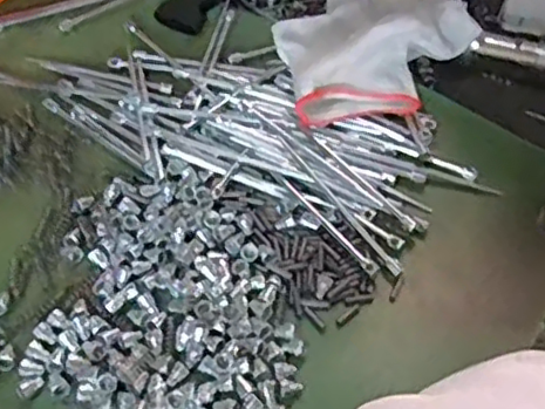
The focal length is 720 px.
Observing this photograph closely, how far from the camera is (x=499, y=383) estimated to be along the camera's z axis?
8.45 inches

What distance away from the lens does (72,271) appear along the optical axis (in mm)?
318

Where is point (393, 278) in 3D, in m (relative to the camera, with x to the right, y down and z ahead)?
(0.053, 0.033, 0.320)

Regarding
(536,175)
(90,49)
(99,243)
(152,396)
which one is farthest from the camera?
(90,49)

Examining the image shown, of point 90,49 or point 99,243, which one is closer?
point 99,243

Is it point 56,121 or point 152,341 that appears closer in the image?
point 152,341

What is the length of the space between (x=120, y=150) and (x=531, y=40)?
0.762ft

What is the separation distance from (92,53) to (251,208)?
14.4 cm

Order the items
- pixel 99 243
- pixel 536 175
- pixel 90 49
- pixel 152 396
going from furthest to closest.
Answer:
pixel 90 49, pixel 536 175, pixel 99 243, pixel 152 396

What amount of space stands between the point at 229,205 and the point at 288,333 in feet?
0.23

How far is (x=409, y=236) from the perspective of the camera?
33.2cm

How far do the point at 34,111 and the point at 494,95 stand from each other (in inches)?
9.87

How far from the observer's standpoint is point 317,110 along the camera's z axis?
0.36m

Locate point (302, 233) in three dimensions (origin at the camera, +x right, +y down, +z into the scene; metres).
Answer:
(0.014, 0.013, 0.330)

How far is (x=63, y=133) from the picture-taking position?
367 mm

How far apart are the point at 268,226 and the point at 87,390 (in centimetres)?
10.7

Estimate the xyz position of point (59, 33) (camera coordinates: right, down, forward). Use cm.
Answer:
(-12.5, -10.0, 41.6)

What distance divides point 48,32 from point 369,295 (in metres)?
0.24

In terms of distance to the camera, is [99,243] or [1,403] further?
[99,243]

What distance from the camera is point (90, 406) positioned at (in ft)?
0.92

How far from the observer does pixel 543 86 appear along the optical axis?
40.1 cm

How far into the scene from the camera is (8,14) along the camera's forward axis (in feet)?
1.39

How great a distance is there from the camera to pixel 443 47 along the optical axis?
37.4 centimetres
